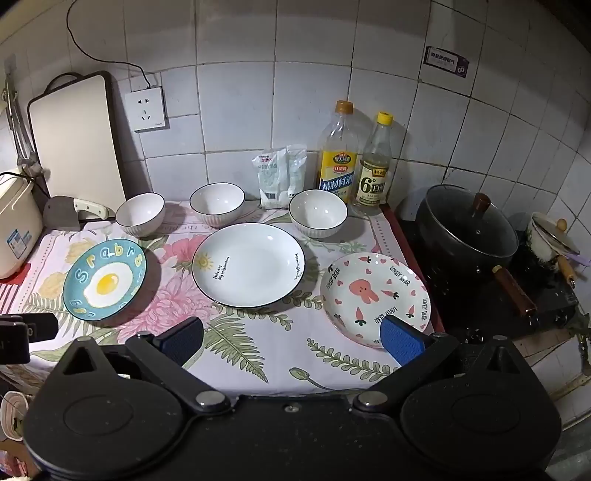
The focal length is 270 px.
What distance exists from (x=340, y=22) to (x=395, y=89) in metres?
0.186

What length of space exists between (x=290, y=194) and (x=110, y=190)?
0.438 meters

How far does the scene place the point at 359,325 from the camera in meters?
0.437

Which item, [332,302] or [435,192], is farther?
[435,192]

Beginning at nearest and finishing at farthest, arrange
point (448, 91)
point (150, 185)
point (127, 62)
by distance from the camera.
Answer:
point (127, 62) → point (448, 91) → point (150, 185)

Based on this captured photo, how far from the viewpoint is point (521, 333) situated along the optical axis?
1.578ft

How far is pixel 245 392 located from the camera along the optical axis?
1.172 feet

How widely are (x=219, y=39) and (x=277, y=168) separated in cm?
31.0

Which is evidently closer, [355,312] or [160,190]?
[355,312]

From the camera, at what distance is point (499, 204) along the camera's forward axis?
0.705 metres

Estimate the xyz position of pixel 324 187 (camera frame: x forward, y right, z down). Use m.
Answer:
(0.589, 0.073, -0.152)

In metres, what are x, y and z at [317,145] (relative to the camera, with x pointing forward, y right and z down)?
(0.579, 0.060, -0.247)

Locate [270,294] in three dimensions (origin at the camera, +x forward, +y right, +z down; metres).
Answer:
(0.467, -0.036, 0.064)

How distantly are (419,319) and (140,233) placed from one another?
1.880 feet

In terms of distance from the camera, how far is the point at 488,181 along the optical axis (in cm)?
64.6

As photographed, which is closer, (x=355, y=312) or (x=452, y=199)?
(x=355, y=312)

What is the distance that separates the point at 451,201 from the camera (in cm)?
54.6

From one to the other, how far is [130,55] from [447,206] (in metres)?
0.751

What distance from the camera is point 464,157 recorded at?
0.593 metres

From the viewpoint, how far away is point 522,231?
0.743 m

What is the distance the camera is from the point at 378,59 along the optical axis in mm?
431

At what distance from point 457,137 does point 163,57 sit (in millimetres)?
693

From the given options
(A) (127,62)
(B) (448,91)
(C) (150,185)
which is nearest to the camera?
(A) (127,62)
